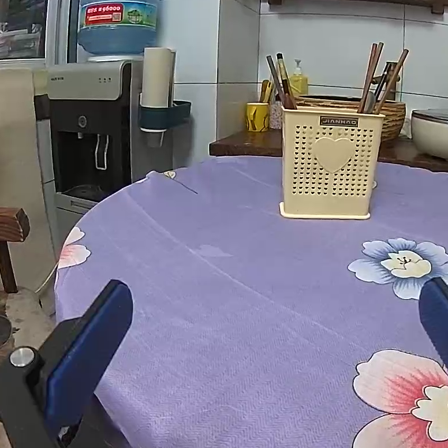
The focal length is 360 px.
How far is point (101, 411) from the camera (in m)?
0.18
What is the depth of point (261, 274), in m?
0.35
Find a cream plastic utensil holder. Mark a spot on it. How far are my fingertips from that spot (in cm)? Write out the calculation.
Where the fingertips would meet: at (274, 271), depth ≈ 13.1 cm
Cream plastic utensil holder: at (327, 147), depth ≈ 47.9 cm
Forward = object depth − fingertip depth = 47.9 − 13.1 = 34.8 cm
Right of the fingertips ≈ 7.2 cm
Down from the fingertips ≈ -7.7 cm
Straight-line distance = √(forward² + right² + down²) = √(34.8² + 7.2² + (-7.7)²) = 36.4 cm
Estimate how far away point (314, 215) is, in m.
0.51
